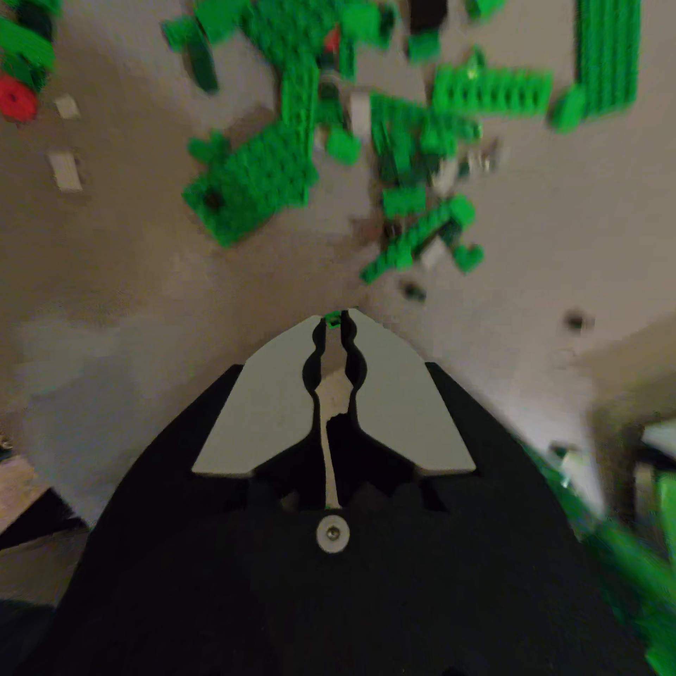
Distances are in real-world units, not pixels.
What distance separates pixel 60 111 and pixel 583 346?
13.45 inches

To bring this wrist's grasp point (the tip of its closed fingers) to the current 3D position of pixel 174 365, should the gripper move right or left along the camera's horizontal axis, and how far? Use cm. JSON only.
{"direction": "left", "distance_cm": 10.2}

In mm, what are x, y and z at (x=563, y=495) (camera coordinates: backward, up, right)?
(-142, -79, 112)

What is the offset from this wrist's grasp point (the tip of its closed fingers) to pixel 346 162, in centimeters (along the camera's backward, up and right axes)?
(-1.3, 8.8, 0.6)

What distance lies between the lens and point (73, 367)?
0.567 feet

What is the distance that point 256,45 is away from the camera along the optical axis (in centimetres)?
13.6

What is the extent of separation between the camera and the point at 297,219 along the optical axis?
0.163 meters

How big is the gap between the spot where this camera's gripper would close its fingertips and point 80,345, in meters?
0.155

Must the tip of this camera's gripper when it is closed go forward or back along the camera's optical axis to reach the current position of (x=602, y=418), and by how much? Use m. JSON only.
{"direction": "forward", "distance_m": 0.088}

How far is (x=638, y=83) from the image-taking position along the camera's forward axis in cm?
16.2

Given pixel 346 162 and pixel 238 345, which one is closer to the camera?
pixel 346 162

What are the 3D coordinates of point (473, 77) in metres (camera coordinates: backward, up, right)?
(-0.146, 0.134, 0.070)

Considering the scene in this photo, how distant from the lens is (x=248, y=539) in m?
0.049

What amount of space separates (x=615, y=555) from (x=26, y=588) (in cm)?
38.7

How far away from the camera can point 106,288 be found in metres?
0.162

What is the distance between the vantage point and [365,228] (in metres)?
0.169

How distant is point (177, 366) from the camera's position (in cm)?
18.0

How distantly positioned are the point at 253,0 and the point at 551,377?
0.288m

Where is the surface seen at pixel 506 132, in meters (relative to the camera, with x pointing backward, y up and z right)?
(-0.162, 0.117, 0.096)

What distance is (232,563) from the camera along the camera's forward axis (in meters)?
0.046

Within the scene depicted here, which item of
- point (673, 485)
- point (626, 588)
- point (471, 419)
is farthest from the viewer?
point (673, 485)

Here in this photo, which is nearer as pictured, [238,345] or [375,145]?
[375,145]

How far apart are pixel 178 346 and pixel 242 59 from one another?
15.6 cm

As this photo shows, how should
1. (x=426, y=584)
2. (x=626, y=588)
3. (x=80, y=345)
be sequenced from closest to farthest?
(x=426, y=584)
(x=626, y=588)
(x=80, y=345)

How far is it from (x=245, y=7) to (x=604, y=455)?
1.272 ft

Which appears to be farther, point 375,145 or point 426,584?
point 375,145

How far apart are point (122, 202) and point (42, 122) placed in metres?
0.045
